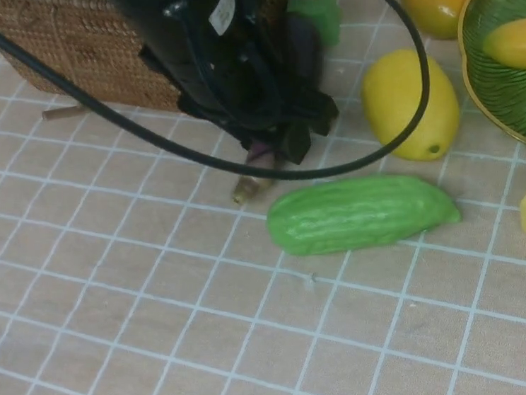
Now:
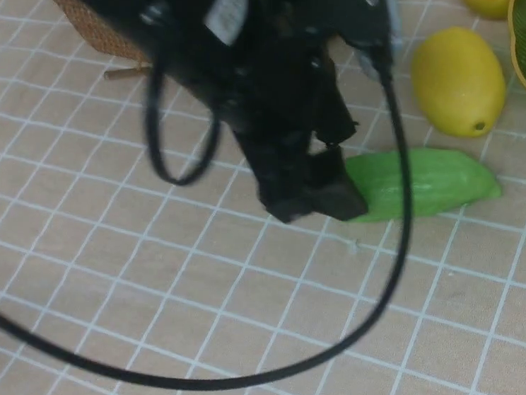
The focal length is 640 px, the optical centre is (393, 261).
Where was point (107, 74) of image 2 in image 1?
[49, 113]
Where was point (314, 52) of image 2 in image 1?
moved
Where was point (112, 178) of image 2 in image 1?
[56, 222]
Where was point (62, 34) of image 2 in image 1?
[2, 74]
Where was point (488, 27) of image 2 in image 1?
[439, 47]
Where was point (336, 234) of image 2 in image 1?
[291, 269]
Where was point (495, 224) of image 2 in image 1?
[457, 250]
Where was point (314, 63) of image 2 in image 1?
moved
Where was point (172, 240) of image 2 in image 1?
[119, 284]
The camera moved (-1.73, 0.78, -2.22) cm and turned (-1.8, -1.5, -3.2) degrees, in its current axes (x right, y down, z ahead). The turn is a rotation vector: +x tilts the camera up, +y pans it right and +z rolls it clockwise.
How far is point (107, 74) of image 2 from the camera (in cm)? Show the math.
In image 1: (49, 113)
Lens distortion: small
With the camera's turn undone = (49, 113) rotated by (1.8, 1.5, 3.2) degrees = (77, 75)
Parallax in x = 77 − 107 = -30 px
Pixels from centre = 77 − 393 = -316 px
Depth = (focal length × move right − pixels from centre × move ahead) ÷ parallax = (640 × (-1.73) − (-316) × (-2.22)) ÷ (-30) = (-1107.2 − 701.52) ÷ (-30) = -1808.72 ÷ (-30) = 60.3 cm
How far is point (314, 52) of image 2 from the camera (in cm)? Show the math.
In image 1: it moved, so can't triangulate
Depth ≈ 35.0 cm
